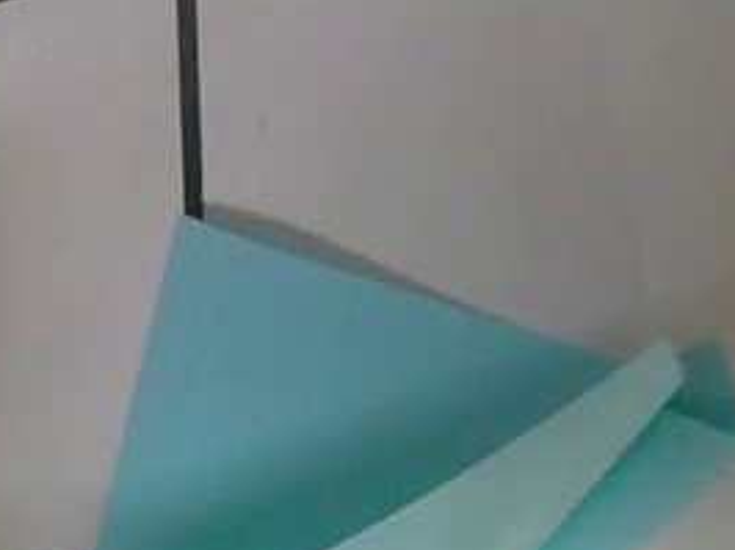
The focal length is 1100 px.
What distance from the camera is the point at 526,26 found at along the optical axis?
0.138 m

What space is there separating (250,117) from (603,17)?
52 millimetres

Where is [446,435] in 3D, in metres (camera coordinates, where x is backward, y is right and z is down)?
(-0.141, 0.010, 0.021)

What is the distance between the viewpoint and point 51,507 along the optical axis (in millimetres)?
180

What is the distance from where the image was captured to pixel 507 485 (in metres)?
0.132

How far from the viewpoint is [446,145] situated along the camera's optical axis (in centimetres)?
14.3

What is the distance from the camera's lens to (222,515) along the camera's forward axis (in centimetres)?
16.0

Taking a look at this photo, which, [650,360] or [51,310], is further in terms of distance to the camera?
[51,310]

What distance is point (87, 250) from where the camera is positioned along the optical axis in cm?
17.6

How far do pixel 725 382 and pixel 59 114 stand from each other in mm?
113

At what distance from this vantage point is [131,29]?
6.76 inches

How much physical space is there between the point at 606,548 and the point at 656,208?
0.131 feet

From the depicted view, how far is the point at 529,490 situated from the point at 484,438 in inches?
0.40

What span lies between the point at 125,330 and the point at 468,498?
66mm

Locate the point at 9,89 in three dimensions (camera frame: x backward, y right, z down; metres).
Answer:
(-0.186, -0.062, -0.032)

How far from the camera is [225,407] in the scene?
160mm

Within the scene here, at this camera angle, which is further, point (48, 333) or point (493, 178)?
point (48, 333)

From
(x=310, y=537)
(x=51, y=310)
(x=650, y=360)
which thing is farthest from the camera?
(x=51, y=310)

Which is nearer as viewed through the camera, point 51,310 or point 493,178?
point 493,178

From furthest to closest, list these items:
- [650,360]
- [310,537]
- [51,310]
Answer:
[51,310], [310,537], [650,360]

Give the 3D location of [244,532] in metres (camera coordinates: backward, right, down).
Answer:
(-0.158, -0.018, 0.038)

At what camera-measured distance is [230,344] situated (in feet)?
0.525
